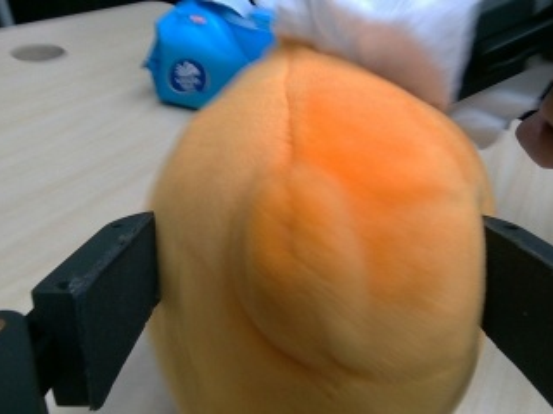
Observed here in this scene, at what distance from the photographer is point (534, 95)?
11.5 centimetres

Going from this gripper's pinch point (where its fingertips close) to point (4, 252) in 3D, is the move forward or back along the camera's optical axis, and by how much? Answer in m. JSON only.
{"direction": "forward", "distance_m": 0.082}

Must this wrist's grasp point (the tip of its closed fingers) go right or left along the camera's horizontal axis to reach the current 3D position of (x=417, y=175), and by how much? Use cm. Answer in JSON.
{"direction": "right", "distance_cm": 2.3}

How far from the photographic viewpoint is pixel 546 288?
7.0 cm

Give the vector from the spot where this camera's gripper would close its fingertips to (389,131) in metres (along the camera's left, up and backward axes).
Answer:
(-0.018, 0.025, 0.027)

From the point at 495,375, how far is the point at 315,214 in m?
0.168

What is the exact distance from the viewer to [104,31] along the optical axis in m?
0.450

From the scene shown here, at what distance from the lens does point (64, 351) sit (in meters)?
0.063

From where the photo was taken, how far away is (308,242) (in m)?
0.065

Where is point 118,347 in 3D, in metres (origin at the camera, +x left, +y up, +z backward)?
(0.031, -0.028, -0.074)

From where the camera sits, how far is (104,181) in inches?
9.72

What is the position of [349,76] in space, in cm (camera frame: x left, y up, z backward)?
(-1.9, 3.3, -9.5)

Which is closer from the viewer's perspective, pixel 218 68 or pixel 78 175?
pixel 78 175

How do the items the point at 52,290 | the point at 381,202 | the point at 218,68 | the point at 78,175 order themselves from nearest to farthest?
1. the point at 52,290
2. the point at 381,202
3. the point at 78,175
4. the point at 218,68

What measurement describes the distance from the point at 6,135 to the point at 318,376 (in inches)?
11.89

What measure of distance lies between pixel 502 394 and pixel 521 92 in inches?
5.43

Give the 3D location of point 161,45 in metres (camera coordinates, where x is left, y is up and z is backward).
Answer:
(0.092, 0.130, -0.300)

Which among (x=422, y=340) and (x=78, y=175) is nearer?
(x=422, y=340)

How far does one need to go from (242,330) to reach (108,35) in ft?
1.559

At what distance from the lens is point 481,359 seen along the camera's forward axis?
0.183m

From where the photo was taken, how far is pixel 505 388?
6.84 inches

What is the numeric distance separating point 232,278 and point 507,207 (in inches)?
10.88

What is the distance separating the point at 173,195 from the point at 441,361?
65 mm

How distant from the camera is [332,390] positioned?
2.66 inches

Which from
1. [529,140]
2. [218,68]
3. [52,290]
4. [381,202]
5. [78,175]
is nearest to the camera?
[52,290]

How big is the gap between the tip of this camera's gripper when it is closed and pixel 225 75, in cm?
22.4
